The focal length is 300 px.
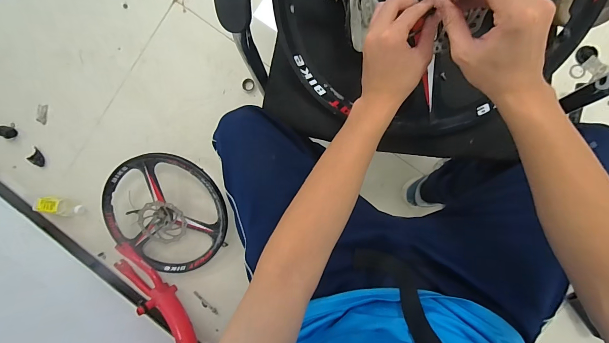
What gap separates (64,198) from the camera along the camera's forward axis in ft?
3.532

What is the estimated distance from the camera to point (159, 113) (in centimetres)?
107.5

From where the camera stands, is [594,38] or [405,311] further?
[594,38]

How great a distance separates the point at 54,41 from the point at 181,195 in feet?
2.325

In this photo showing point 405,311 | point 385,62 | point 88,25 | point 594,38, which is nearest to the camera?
point 385,62

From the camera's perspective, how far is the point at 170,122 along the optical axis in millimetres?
1065

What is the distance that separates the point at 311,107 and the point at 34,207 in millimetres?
1153

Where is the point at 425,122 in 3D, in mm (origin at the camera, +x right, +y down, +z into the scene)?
(198, -81, 486)

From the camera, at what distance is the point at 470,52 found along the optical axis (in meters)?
0.291

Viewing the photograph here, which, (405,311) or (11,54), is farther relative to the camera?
(11,54)

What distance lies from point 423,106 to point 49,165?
1.317m

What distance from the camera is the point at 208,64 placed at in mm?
1015

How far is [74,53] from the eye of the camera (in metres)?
1.071

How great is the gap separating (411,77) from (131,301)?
3.428 ft

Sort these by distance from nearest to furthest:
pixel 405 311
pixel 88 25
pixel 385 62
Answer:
pixel 385 62 < pixel 405 311 < pixel 88 25

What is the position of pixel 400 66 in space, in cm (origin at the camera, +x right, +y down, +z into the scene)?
(11.0, -12.0, 33.9)

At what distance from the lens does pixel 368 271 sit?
1.592 feet

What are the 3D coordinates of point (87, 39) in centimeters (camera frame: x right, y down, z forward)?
(-78.4, -47.4, 107.0)

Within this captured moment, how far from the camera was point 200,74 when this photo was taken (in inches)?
40.59

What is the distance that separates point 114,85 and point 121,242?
1.869 ft

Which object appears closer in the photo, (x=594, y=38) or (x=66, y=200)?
(x=594, y=38)

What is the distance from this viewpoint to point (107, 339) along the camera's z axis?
84.8 cm

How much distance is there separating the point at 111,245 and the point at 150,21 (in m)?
0.809
